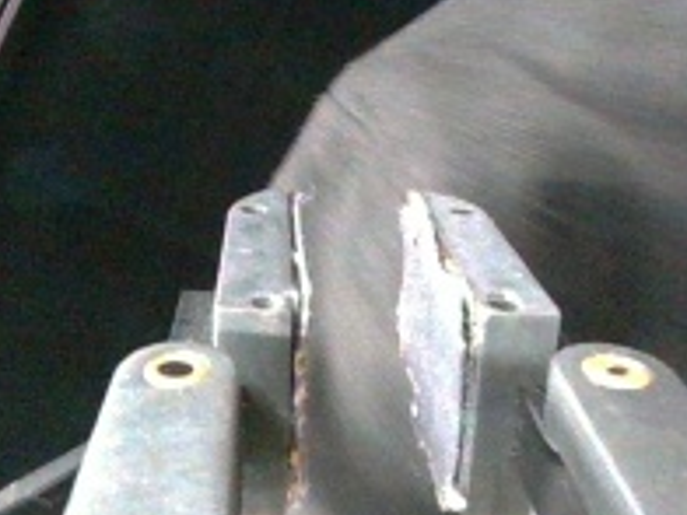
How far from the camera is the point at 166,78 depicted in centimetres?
112.7

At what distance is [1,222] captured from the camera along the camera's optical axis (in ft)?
3.611

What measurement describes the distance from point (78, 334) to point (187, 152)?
0.340m

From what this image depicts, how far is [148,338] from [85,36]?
49.0 cm

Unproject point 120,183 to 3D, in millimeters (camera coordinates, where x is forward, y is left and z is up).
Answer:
(1151, 345, 114)

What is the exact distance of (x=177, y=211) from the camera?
1197 mm

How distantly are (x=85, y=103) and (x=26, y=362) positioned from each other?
422 mm

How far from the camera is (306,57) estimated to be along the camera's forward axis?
1.200 m

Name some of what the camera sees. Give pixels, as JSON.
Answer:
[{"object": "black cloth", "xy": [678, 134]}]

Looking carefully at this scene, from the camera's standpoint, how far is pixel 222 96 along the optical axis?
3.832 feet

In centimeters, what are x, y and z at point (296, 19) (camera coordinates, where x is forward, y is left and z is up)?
(117.6, 7.6, 37.6)

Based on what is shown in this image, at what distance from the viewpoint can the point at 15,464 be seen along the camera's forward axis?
4.033 feet

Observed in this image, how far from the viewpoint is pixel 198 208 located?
3.964 ft

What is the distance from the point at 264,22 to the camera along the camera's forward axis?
1159 millimetres

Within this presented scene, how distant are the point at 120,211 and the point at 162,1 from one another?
0.327 metres
